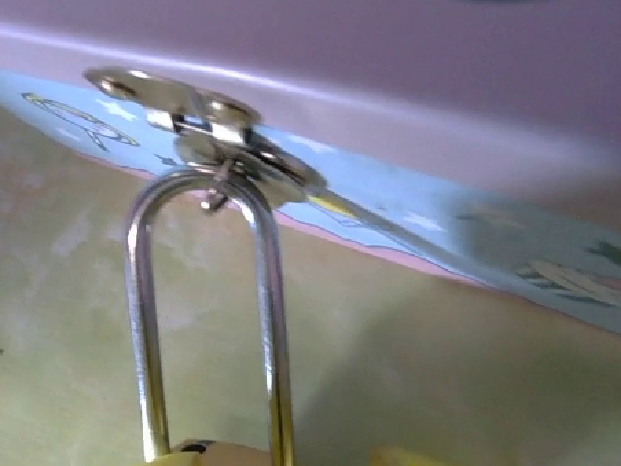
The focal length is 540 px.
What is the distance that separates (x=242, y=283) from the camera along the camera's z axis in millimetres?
123

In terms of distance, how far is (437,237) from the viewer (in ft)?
0.271

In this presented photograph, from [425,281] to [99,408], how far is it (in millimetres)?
82

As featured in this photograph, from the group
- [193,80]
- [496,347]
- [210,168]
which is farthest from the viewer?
[496,347]

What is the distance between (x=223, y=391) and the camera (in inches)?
4.60

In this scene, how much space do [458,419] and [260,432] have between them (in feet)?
0.134

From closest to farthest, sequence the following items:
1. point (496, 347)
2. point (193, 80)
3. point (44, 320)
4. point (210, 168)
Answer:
point (193, 80), point (210, 168), point (496, 347), point (44, 320)

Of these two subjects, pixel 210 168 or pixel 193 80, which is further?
pixel 210 168

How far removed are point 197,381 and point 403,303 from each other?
0.050 m

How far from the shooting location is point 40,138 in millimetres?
154

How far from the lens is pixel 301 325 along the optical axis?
116mm

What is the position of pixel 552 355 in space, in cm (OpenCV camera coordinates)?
(4.5, 2.3, 10.1)

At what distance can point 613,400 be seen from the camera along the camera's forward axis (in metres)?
0.097

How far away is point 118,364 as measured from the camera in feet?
0.413

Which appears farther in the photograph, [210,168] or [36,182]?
[36,182]

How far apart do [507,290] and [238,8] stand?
72mm

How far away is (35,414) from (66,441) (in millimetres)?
12

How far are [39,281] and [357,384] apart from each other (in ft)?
0.297

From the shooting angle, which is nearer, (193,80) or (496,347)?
(193,80)

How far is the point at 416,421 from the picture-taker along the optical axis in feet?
0.342

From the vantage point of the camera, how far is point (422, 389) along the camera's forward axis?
106 millimetres

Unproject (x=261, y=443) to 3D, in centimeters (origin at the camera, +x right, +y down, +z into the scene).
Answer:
(-1.0, 4.5, 11.1)

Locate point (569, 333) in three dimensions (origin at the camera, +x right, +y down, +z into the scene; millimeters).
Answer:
(48, 19, 102)
